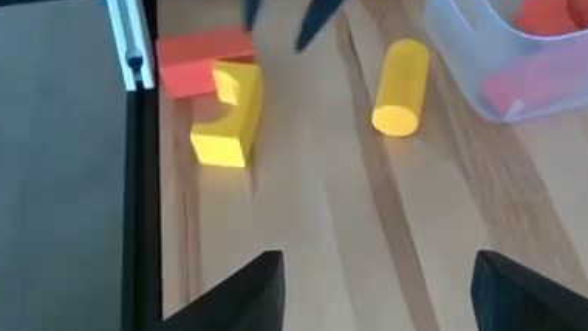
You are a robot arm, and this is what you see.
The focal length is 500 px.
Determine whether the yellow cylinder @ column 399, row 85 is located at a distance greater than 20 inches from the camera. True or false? False.
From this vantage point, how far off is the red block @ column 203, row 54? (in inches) It's 13.0 inches away.
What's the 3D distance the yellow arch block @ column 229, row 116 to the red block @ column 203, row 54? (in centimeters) About 5.1 centimeters apart.
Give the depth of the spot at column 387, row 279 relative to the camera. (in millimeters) Approximately 269 millimeters.
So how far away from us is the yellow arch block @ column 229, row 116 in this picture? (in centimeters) I'd say 30.8 centimeters.
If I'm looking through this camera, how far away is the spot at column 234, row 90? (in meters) Close to 0.329 meters.
